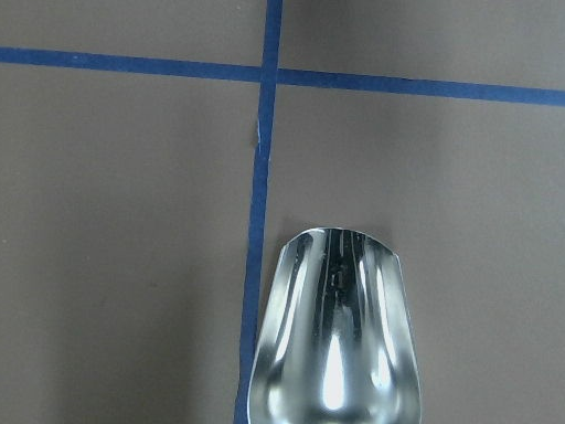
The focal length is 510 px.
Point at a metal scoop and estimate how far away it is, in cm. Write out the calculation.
Location: (333, 387)
Endpoints: (258, 343), (412, 343)
Apparent size = 412 − 258 = 154 px
Real size ≈ 9.4 cm
Distance from the camera = focal length × real size ÷ apparent size = 510 × 9.4 ÷ 154 = 31.1 cm
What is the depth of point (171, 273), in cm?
32.5
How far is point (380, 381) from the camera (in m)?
0.304
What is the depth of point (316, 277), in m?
0.314
